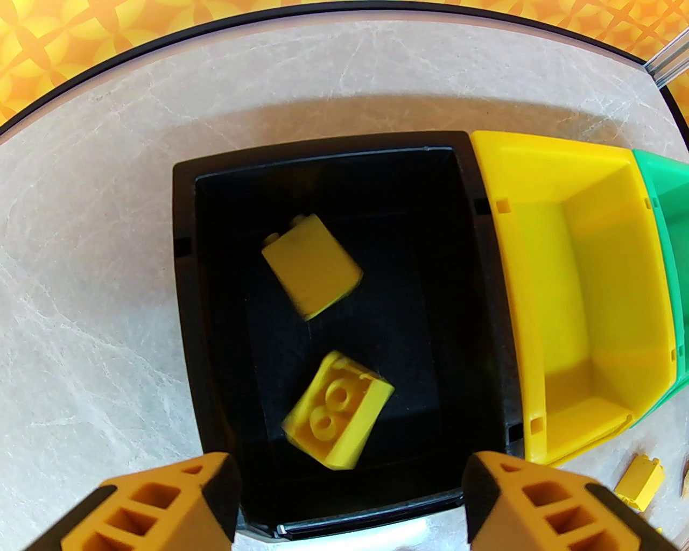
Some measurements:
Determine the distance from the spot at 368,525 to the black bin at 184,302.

136 mm.

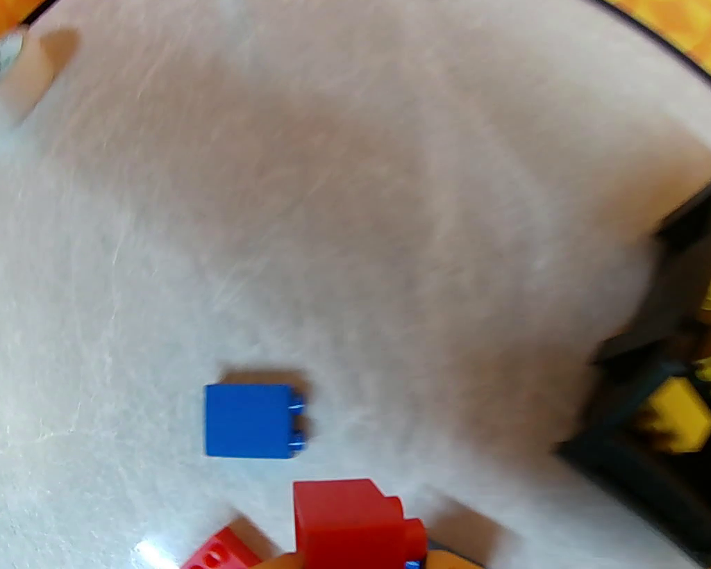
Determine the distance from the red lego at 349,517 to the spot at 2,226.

296 mm.

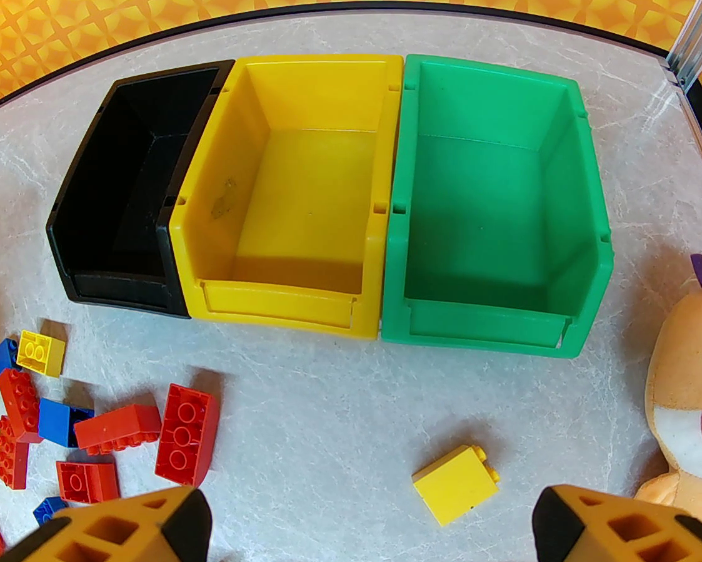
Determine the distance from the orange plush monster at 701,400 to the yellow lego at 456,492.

152 mm.

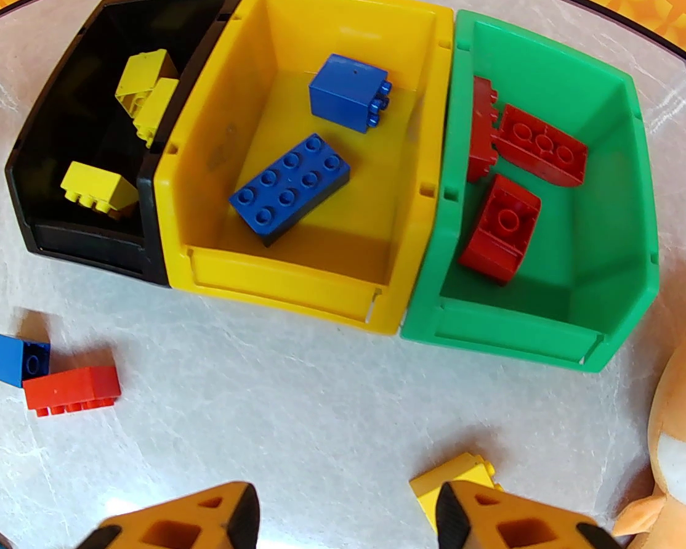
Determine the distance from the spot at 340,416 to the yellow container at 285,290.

79 mm.

